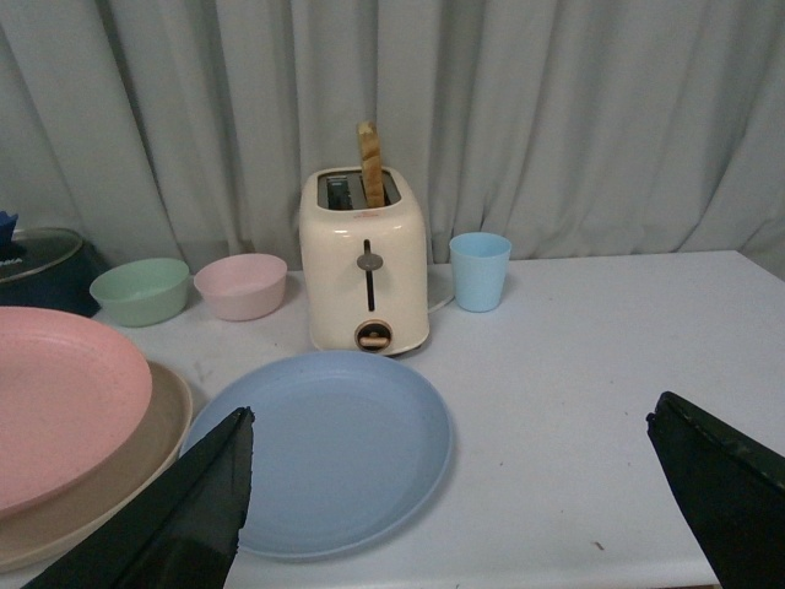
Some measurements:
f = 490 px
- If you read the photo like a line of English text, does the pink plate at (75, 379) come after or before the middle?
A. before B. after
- A. before
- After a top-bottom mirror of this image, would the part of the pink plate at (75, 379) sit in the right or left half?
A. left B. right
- A. left
